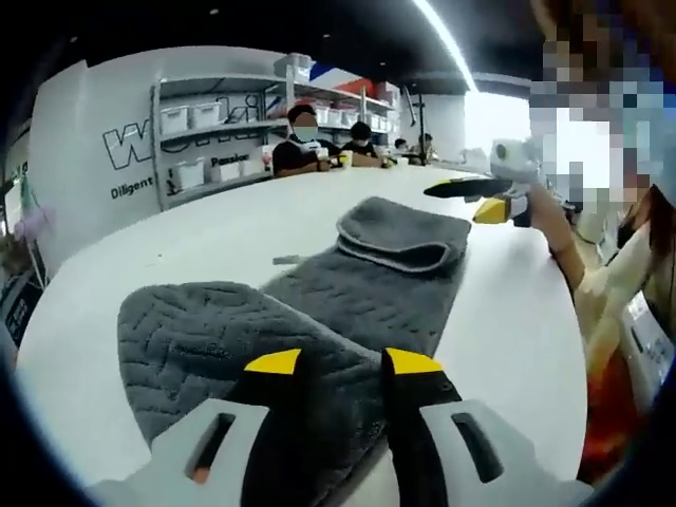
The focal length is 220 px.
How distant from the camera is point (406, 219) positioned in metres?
0.317

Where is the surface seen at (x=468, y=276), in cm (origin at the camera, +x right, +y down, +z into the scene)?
(15.3, 2.7, 23.9)

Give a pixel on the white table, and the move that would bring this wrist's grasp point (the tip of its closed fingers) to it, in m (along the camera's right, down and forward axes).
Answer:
(212, 227), offset (-0.288, -0.109, 0.319)

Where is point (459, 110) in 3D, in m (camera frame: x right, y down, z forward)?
(3.059, -3.703, 4.324)

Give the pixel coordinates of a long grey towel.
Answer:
[317, 318]

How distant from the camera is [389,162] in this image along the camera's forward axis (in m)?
1.477

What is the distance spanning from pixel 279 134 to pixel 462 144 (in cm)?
454.3

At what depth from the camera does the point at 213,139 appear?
6.939 ft

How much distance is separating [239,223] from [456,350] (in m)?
0.465

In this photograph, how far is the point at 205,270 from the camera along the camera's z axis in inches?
10.69

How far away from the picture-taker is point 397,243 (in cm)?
26.5

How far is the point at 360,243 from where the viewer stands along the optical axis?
260mm

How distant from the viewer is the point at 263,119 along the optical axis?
2.517 metres

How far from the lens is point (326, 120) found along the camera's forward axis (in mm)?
2775

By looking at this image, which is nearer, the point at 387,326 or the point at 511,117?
the point at 387,326

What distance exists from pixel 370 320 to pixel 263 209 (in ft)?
1.528

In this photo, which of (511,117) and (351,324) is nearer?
(351,324)

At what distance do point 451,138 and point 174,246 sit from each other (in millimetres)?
6238

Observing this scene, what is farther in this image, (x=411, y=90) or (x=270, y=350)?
(x=411, y=90)
